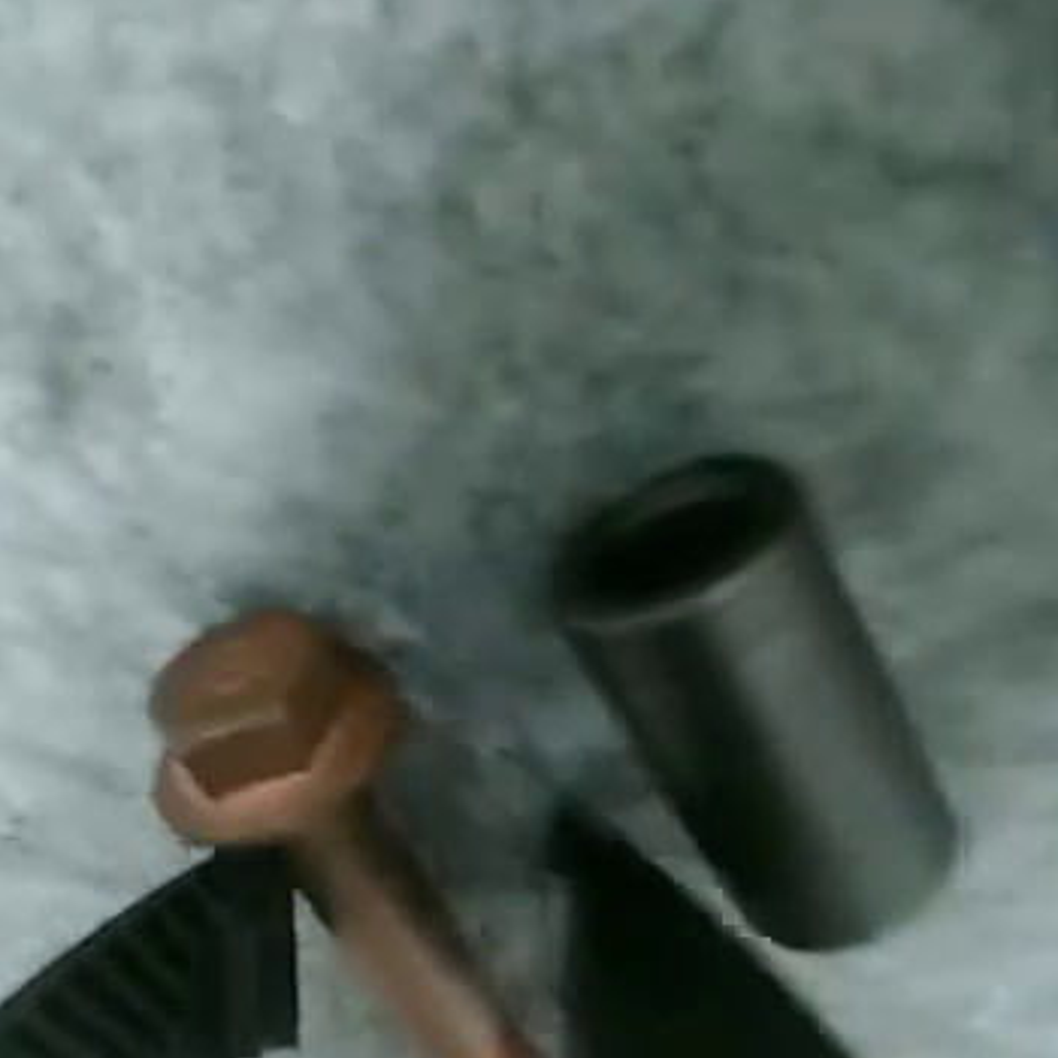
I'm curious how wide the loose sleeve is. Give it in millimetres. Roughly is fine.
17
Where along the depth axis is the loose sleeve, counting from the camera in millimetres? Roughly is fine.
90
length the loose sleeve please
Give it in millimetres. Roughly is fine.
37
